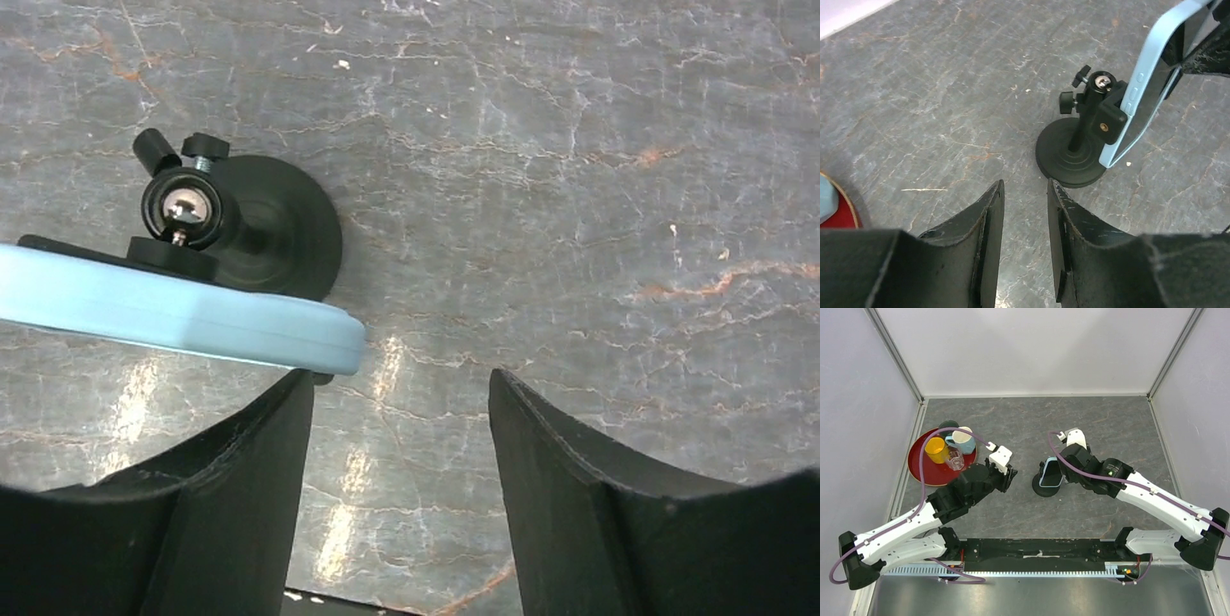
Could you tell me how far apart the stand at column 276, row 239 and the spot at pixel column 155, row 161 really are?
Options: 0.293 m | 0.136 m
0.136 m
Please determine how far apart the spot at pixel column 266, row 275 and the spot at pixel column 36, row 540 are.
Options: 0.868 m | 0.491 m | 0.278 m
0.278 m
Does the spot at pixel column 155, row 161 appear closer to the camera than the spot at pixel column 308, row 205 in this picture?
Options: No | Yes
Yes
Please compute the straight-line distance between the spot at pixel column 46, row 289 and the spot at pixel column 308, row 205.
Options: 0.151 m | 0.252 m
0.252 m
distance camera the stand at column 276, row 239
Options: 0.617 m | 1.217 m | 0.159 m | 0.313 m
0.313 m
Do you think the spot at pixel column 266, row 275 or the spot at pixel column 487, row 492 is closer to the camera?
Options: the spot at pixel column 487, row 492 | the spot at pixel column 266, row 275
the spot at pixel column 266, row 275
